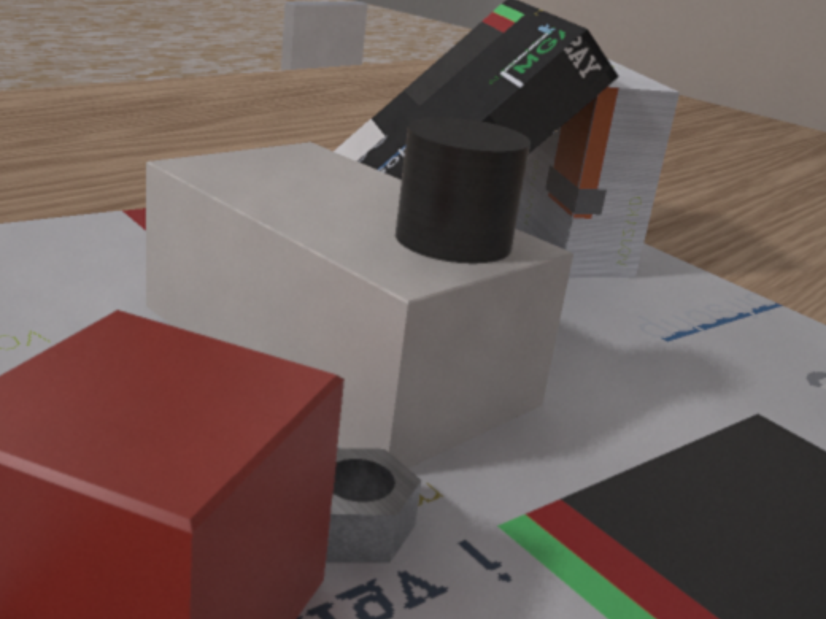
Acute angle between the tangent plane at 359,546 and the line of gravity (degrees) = 0 degrees
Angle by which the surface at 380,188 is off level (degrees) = 0 degrees
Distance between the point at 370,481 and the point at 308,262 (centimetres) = 5.9cm
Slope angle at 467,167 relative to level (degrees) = 90 degrees
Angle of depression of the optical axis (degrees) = 25 degrees
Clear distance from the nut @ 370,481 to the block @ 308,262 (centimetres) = 0.7cm
